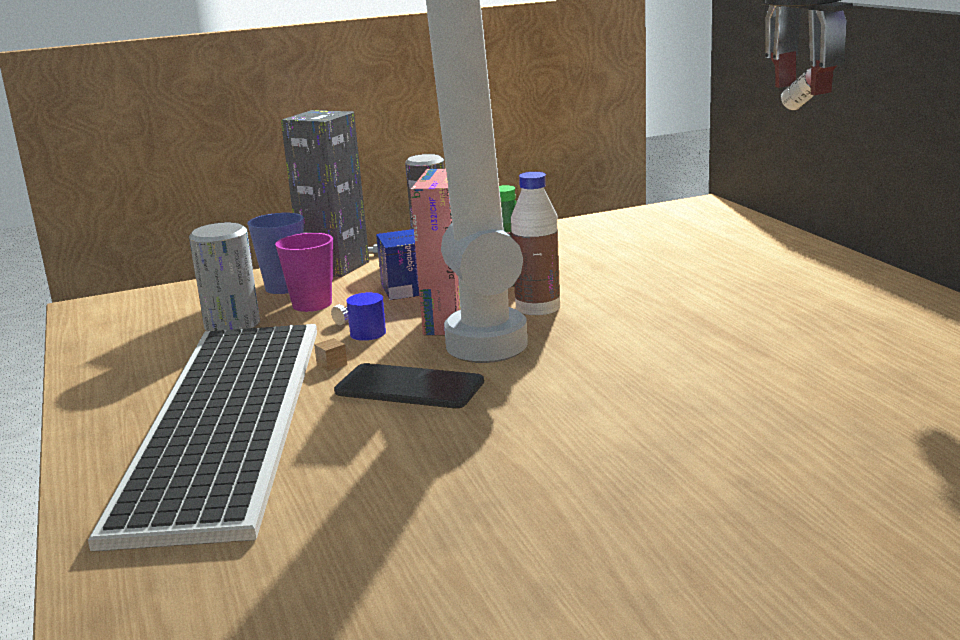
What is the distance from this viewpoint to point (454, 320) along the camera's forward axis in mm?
1152

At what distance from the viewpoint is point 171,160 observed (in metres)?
1.639

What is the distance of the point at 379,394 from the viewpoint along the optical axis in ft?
3.450

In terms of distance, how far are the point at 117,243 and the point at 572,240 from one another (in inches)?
28.05

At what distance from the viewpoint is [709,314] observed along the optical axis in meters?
1.217

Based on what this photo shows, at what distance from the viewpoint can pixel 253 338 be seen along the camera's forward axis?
3.915ft

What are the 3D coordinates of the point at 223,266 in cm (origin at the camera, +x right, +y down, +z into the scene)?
(-29.4, -6.1, 121.1)

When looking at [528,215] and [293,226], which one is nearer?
[528,215]

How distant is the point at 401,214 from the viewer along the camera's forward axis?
5.908 ft

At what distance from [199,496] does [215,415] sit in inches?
6.02

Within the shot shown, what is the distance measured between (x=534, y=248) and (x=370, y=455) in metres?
0.374

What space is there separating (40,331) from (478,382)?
10.778 ft

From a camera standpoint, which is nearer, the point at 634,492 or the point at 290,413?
the point at 634,492

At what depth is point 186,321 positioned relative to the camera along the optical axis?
4.264ft

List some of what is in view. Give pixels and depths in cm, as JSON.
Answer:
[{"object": "cup", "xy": [268, 248], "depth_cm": 134.4}, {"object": "bottle", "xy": [536, 248], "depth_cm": 121.8}]

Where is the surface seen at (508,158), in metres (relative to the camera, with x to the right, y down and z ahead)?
(0.050, -0.281, 1.836)

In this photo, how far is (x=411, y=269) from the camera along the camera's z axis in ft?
4.327

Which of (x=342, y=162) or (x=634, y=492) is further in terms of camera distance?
(x=342, y=162)
